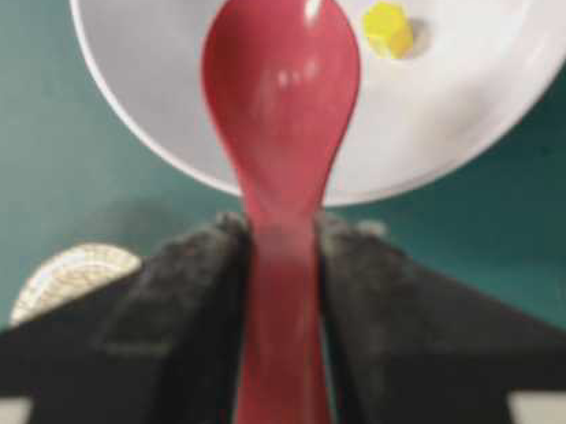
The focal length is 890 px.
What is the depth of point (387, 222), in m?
0.32
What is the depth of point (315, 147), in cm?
17.2
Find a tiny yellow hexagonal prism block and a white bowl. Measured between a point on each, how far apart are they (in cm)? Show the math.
Tiny yellow hexagonal prism block: pixel (388, 29), depth: about 29.4 cm
White bowl: pixel (483, 67), depth: about 28.3 cm
Offset across the image: about 3.2 cm
Depth offset = 29.4 - 28.3 = 1.1 cm
Total distance = sqrt(offset across the image^2 + depth offset^2) = sqrt(3.2^2 + 1.1^2) = 3.4 cm
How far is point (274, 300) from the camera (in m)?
0.15
